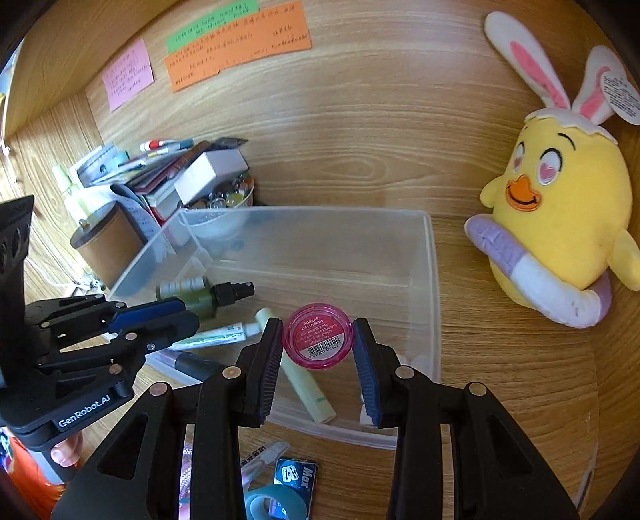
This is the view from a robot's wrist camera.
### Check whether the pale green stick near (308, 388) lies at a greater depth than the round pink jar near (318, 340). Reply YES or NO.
YES

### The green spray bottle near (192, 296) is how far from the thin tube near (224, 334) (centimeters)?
4.5 cm

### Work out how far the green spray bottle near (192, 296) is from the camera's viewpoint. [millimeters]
199 mm

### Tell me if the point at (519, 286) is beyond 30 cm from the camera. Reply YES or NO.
NO

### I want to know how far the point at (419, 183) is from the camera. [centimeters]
26.2 cm

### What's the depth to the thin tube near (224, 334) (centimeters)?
19.2 cm

